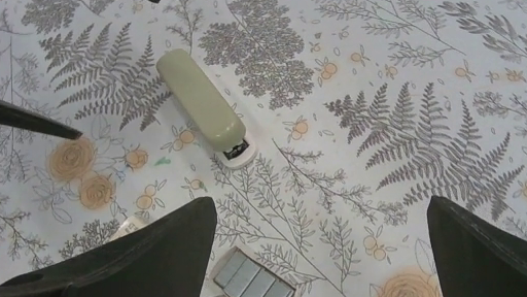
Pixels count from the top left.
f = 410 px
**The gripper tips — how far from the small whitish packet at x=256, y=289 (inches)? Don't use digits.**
Six inches

